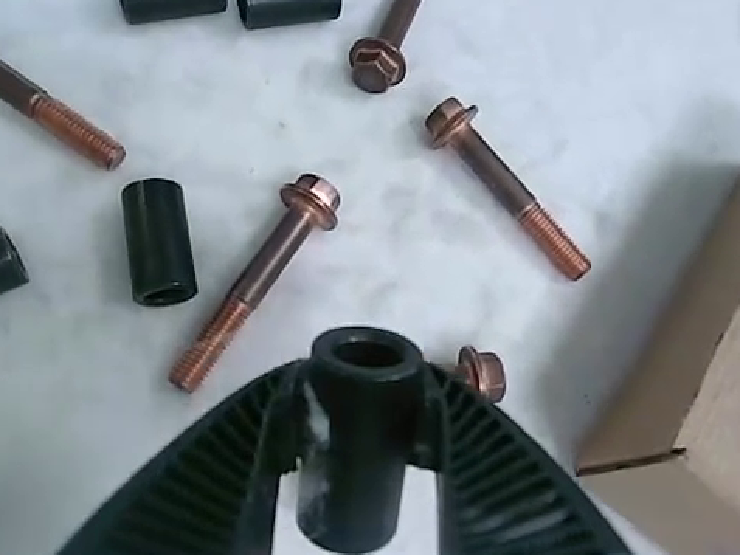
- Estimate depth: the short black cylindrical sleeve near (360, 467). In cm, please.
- It's about 11.9 cm away.
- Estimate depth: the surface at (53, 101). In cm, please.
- It's about 21.7 cm away.
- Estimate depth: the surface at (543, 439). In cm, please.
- It's about 21.0 cm away.
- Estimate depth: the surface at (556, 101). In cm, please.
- It's about 25.7 cm away.
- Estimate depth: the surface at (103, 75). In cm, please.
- It's about 23.3 cm away.
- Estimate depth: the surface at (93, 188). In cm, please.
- It's about 21.8 cm away.
